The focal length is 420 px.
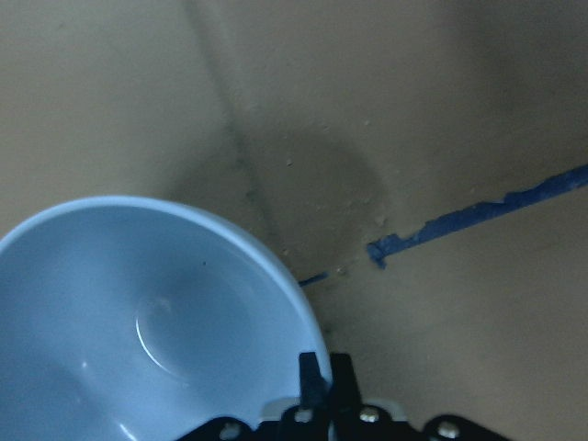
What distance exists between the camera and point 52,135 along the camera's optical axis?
23.8 centimetres

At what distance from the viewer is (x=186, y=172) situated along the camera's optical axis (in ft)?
0.77

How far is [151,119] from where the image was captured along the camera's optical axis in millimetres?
233

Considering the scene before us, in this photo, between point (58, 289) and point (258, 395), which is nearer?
point (58, 289)

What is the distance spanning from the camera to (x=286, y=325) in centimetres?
17.6

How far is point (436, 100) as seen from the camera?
22.0 cm

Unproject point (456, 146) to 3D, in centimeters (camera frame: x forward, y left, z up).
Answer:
(22.2, -8.2, 3.8)

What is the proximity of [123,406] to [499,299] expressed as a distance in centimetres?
19.3

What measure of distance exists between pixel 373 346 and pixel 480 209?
0.308 ft

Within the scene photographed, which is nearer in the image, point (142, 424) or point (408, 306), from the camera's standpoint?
point (142, 424)

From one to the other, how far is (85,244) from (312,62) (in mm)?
142

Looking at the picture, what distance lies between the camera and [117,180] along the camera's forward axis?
9.36 inches

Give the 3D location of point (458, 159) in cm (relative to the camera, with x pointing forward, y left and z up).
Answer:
(22.2, -8.4, 3.2)

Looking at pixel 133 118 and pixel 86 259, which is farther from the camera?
pixel 133 118

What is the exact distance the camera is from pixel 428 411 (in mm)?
237

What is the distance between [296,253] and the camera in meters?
0.23

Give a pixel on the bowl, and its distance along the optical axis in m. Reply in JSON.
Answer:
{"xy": [138, 341], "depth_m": 0.192}

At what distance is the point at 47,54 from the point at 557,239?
0.960 feet
